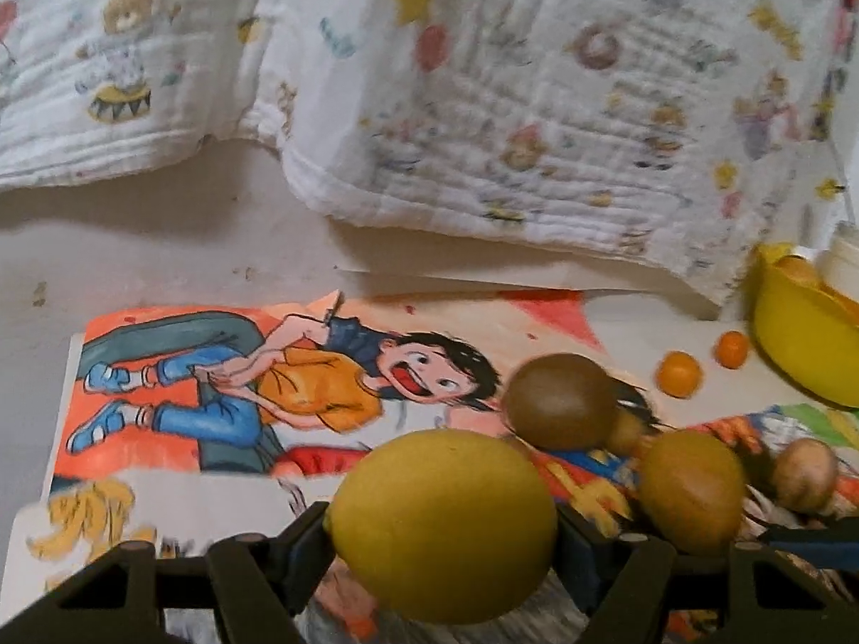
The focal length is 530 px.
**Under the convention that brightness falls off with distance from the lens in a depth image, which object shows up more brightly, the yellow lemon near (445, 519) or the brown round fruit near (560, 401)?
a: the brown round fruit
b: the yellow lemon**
b: the yellow lemon

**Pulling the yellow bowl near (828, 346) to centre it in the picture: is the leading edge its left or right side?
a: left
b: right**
a: left

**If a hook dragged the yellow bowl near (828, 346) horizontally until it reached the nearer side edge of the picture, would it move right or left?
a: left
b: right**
b: right

